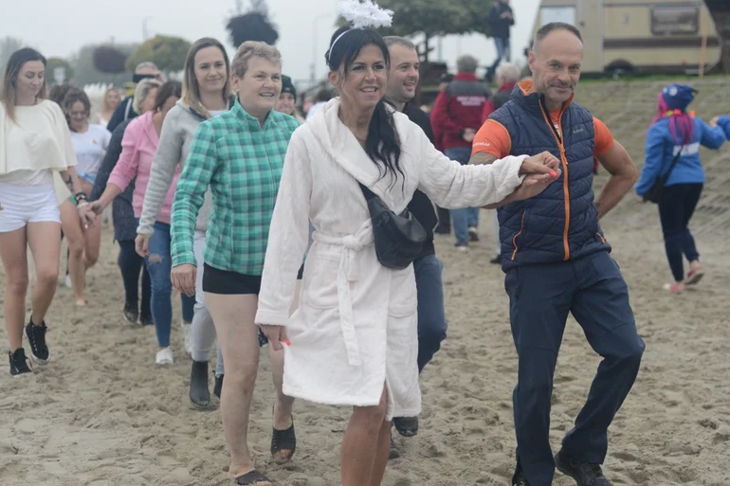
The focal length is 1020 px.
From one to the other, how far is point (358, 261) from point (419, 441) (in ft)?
7.04

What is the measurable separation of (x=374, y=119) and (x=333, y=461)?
7.19 ft

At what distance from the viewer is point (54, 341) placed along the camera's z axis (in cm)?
809

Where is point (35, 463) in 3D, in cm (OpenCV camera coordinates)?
(-166, 111, 520)

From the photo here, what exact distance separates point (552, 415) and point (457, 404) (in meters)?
0.65

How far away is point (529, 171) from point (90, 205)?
3975mm

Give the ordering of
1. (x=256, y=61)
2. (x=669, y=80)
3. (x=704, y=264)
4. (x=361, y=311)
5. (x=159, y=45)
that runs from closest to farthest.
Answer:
(x=361, y=311) → (x=256, y=61) → (x=704, y=264) → (x=669, y=80) → (x=159, y=45)

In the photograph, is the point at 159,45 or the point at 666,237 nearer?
the point at 666,237

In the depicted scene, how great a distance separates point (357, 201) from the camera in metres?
3.70

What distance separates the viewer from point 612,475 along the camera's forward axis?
4.87 metres

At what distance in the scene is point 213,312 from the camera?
4731 mm

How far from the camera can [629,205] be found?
1631cm

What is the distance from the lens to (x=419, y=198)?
13.6 ft

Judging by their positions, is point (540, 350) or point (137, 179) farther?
point (137, 179)

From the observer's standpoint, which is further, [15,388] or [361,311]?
[15,388]

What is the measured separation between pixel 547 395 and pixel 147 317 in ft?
16.8

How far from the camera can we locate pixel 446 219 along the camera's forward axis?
14.6 m

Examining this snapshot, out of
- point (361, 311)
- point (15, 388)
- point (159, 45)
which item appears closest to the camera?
point (361, 311)

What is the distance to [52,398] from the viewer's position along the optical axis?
647 cm

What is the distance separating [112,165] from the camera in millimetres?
7830

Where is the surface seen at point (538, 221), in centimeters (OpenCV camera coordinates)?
(72, -9, 419)

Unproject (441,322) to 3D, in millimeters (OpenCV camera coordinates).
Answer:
(393, 410, 5211)

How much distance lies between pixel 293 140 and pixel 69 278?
7.24 m
